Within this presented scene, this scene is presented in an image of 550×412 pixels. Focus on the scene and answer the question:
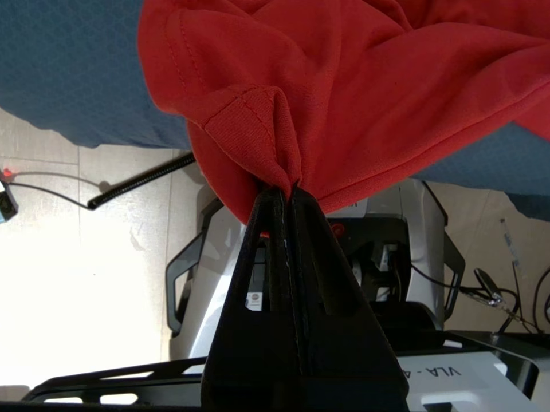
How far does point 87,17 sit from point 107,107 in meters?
0.04

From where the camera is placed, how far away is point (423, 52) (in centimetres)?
17.7

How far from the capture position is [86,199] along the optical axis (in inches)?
28.67

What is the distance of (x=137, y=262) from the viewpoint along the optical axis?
0.81m

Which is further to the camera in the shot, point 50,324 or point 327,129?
point 50,324

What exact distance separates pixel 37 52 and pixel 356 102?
0.485 ft

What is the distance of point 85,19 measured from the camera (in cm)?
16.2

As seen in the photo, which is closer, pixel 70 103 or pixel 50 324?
pixel 70 103

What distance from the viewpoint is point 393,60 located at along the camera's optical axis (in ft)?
0.58

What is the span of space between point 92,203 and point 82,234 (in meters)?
0.08

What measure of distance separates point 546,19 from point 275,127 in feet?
0.57

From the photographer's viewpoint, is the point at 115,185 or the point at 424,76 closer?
the point at 424,76

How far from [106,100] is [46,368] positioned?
971mm

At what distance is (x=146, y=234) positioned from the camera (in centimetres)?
78.8

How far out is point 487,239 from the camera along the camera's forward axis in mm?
992

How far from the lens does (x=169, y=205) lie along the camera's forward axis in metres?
0.78

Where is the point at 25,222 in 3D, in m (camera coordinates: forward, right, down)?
(0.717, -0.503, 0.033)

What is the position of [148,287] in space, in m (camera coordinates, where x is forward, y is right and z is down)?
(0.837, -0.293, 0.188)

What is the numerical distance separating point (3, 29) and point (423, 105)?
0.632ft

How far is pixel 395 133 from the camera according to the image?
0.556 ft

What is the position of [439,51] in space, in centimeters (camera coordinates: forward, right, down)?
(17.7, 7.5, -7.1)
